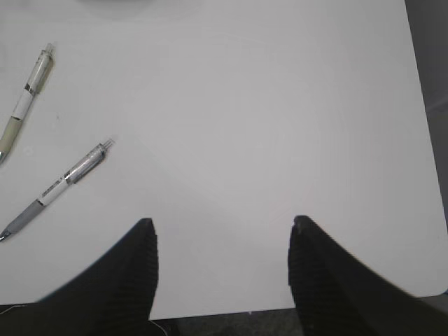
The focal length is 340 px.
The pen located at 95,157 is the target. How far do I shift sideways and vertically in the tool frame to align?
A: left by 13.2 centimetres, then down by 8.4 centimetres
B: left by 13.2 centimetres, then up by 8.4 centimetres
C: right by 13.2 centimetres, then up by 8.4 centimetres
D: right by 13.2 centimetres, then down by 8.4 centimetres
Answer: A
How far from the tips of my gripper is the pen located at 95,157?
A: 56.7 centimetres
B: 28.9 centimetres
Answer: B
